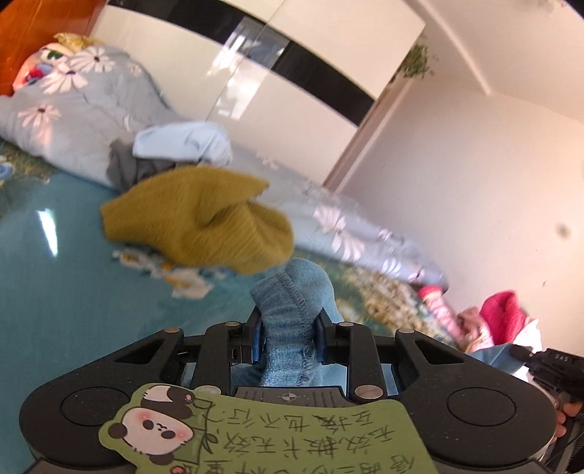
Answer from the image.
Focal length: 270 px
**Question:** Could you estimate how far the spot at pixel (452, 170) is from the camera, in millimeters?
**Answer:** about 2262 millimeters

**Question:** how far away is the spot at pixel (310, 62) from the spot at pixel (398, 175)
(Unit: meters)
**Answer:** about 1.766 meters

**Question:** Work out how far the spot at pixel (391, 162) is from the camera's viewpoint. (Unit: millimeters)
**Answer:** about 2990 millimeters

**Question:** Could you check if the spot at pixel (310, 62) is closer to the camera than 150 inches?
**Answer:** yes

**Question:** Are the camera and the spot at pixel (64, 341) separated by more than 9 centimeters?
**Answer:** yes

